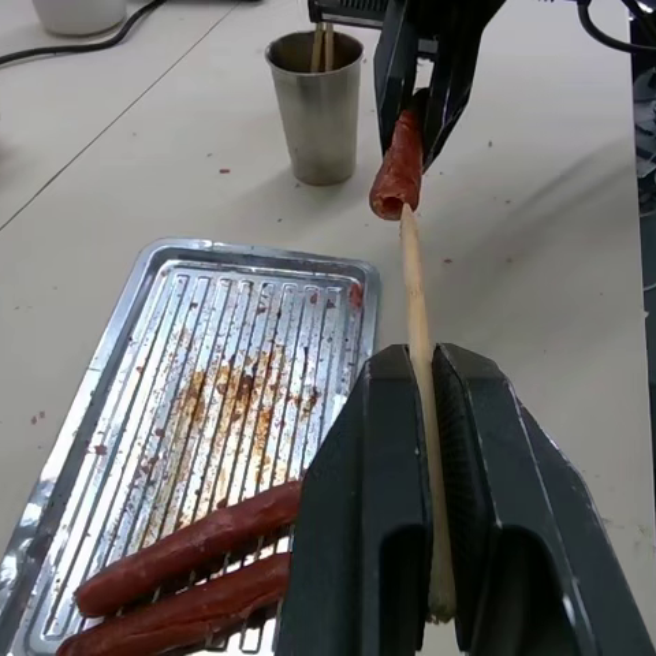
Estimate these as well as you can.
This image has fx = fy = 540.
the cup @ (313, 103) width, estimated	52 mm
